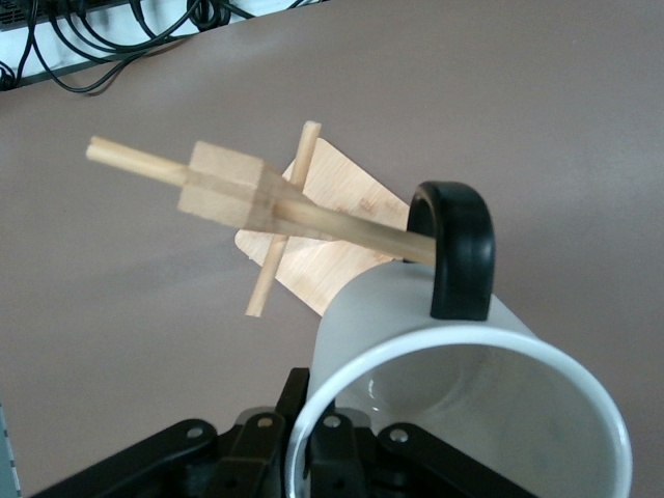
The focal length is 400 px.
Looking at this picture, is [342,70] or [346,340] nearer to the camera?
[346,340]

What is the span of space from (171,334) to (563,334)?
46.3cm

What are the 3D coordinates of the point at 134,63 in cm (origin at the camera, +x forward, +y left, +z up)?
(49.4, 24.9, 23.5)

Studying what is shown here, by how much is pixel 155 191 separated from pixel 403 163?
30.3 cm

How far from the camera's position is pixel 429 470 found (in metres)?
0.096

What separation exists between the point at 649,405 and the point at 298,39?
1.907 feet

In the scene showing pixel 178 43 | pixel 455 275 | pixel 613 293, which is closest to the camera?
pixel 455 275

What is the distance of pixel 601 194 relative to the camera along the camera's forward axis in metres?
0.449

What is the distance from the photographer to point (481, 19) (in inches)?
18.03

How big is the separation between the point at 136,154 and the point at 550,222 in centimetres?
43.8

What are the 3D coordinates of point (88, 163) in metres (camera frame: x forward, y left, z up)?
(0.501, 0.310, 0.113)

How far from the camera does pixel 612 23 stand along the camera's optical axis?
446 millimetres

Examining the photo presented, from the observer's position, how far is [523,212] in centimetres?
45.7

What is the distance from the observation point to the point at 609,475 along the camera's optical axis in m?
0.117

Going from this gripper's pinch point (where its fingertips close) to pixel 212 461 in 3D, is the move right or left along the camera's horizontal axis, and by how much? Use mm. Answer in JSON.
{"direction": "left", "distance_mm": 23}

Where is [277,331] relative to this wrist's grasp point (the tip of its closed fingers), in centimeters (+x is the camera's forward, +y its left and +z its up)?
(31.8, 5.9, -3.1)

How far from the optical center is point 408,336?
105 mm

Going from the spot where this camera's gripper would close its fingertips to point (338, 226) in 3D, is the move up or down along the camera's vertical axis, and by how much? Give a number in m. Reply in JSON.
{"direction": "up", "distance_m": 0.072}

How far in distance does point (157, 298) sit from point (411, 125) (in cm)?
37.1

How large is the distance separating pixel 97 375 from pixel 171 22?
45.2cm

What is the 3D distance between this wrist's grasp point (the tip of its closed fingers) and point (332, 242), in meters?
0.308

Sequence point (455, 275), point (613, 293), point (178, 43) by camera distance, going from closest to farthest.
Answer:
point (455, 275) < point (613, 293) < point (178, 43)

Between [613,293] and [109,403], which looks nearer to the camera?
[613,293]

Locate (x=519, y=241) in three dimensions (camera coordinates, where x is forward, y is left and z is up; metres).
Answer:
(0.457, -0.210, 0.014)

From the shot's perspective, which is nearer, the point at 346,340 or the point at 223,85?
the point at 346,340

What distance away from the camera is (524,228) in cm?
45.7

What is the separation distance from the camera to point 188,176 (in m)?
0.138
